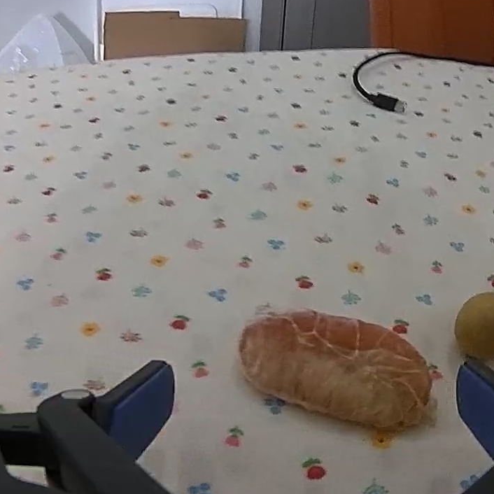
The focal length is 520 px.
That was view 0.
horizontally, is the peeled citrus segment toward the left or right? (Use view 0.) Right
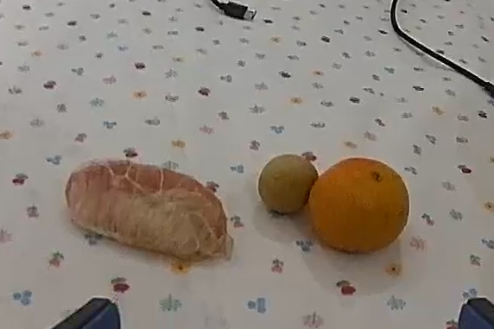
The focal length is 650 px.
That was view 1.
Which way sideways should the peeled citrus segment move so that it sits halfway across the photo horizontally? Right
